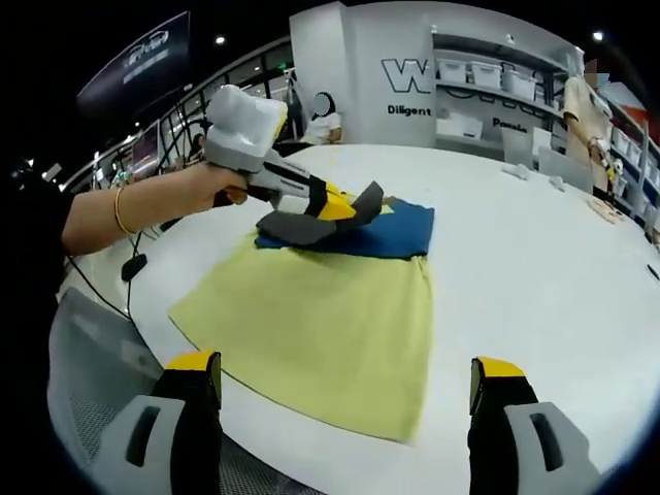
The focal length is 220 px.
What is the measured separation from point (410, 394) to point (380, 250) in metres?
0.212

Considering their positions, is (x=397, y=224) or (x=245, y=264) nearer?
(x=245, y=264)

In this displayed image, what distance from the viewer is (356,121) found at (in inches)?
93.08

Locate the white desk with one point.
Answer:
(535,268)

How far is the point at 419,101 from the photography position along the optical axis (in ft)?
6.368

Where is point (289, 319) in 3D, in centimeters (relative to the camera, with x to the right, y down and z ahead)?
(-6.3, 7.3, 24.9)

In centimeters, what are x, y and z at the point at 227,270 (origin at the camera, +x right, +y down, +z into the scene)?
(-19.3, 2.0, 33.2)

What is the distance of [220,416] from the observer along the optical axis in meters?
0.153

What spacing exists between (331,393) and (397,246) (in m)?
0.228

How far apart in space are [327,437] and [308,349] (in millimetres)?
98

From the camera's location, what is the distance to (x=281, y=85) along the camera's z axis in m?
2.675

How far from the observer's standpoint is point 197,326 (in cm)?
24.6

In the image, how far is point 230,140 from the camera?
15.1 centimetres

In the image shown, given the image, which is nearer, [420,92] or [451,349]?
[451,349]

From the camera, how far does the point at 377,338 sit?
0.714ft

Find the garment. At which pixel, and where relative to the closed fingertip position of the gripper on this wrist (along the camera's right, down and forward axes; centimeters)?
(330,309), offset (-2.5, 0.6, 12.7)

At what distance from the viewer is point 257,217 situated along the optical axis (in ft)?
1.570

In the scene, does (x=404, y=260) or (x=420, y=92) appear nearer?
(x=404, y=260)

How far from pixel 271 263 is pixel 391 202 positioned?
27.4 centimetres
